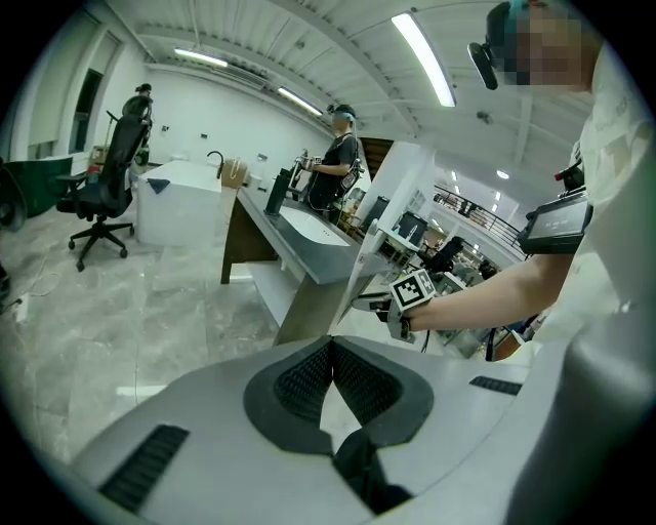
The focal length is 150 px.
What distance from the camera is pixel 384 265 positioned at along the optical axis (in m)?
0.691

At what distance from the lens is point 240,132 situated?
9.437ft

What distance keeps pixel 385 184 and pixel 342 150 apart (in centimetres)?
231.9

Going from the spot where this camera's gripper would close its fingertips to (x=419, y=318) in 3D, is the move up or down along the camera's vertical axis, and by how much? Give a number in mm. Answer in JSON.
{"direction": "down", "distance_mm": 70}

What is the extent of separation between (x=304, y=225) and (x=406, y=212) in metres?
2.642

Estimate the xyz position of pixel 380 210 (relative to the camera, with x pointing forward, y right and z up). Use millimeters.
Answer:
(3165, 1117, 1101)

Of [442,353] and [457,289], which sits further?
[457,289]

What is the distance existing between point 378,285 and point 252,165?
4.310 meters

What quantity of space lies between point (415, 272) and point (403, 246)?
234.9 centimetres

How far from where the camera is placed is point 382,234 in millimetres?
2734

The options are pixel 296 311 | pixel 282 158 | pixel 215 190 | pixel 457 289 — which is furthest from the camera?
pixel 282 158

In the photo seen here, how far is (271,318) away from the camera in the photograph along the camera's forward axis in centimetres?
104.3

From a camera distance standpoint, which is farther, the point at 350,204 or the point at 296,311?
the point at 350,204

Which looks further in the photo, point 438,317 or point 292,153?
point 292,153

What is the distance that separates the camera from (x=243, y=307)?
3.289ft

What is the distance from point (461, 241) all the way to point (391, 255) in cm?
143.4

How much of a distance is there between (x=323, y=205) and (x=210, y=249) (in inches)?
46.37

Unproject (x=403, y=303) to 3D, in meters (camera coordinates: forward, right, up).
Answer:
(0.307, 0.159, -0.088)

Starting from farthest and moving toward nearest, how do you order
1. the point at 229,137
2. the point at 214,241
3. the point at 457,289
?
the point at 229,137 → the point at 457,289 → the point at 214,241

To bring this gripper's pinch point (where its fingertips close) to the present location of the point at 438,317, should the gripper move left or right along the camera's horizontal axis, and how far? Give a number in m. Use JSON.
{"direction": "right", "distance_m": 0.218}

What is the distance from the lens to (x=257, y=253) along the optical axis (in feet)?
3.700

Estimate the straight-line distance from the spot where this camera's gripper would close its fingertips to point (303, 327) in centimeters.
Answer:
53.3

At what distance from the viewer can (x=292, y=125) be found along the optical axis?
3.444 m

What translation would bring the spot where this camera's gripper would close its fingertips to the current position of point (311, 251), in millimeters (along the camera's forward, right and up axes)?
(338, -60, 82)

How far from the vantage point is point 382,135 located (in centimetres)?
289.9

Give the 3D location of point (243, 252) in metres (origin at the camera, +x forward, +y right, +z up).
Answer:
(1.036, -0.615, 0.065)

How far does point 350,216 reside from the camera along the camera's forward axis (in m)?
3.402
